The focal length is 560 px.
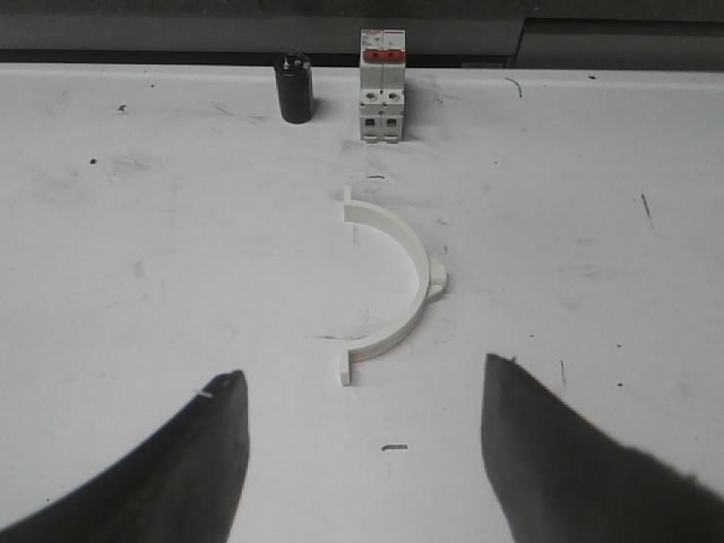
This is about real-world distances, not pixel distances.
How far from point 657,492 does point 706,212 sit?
431mm

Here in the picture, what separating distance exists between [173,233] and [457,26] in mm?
302

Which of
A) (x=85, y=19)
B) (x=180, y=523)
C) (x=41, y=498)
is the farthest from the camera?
(x=85, y=19)

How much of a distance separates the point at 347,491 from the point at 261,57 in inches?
15.59

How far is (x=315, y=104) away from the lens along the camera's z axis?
0.497m

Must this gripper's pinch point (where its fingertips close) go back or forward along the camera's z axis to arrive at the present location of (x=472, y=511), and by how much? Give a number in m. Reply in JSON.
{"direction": "forward", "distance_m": 0.197}

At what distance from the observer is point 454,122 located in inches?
19.03

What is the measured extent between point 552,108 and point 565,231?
0.440ft

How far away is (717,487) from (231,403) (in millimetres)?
333

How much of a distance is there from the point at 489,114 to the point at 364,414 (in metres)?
0.286

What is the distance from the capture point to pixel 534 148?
46.6 centimetres

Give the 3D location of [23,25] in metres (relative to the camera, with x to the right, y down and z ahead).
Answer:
(-0.304, -0.211, 0.508)

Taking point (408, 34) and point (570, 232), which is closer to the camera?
point (570, 232)

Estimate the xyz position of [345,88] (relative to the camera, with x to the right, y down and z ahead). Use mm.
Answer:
(-12, -154, 508)

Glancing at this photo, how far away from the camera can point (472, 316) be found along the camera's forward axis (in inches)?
15.04

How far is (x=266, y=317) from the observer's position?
1.256ft

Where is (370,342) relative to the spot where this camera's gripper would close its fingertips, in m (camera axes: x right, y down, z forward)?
(0.005, 0.022, 0.239)

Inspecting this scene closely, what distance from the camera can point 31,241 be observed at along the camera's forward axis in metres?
0.418

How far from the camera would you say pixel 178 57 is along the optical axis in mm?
534

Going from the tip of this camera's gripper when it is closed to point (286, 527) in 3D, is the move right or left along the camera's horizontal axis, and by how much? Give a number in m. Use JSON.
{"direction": "left", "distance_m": 0.043}

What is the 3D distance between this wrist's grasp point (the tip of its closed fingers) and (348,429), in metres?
0.235

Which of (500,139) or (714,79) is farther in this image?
(714,79)

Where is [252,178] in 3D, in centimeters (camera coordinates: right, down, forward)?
(-8.6, -6.5, 45.2)

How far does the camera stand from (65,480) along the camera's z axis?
0.325m

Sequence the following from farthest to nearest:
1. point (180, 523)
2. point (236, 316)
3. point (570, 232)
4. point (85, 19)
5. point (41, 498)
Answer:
point (85, 19) > point (570, 232) > point (236, 316) > point (41, 498) > point (180, 523)

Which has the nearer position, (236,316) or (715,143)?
(236,316)

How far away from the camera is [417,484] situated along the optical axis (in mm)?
322
